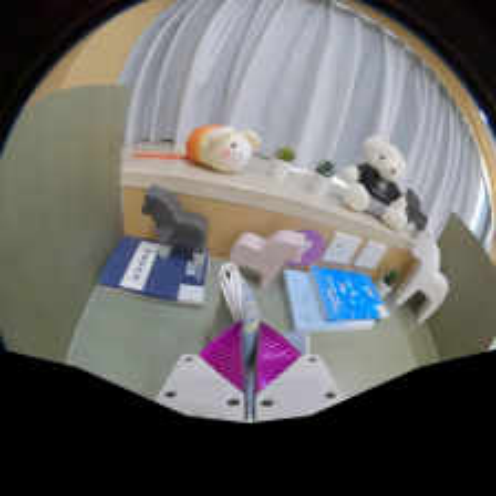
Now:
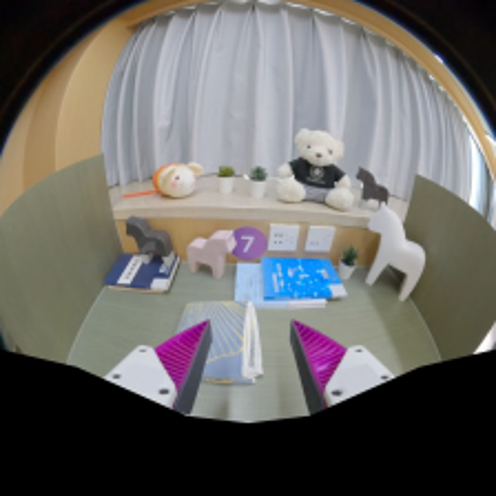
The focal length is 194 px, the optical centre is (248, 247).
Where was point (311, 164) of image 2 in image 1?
[380, 176]
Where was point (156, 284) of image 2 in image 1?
[184, 293]
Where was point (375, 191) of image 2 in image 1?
[417, 217]
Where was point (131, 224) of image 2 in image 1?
[154, 198]
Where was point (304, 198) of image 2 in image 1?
[365, 209]
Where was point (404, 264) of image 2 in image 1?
[431, 292]
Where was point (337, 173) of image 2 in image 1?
[396, 192]
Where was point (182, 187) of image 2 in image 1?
[237, 159]
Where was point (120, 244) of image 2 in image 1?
[122, 223]
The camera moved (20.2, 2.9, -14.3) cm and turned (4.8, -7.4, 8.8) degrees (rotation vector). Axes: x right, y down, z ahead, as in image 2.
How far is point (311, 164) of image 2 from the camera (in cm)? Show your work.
Same point in image 1: (380, 176)
Lens distortion: too large to triangulate
Estimated depth ~ 55.1 cm
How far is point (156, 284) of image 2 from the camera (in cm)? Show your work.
Same point in image 1: (184, 293)
Lens distortion: too large to triangulate
Estimated depth ~ 49.0 cm
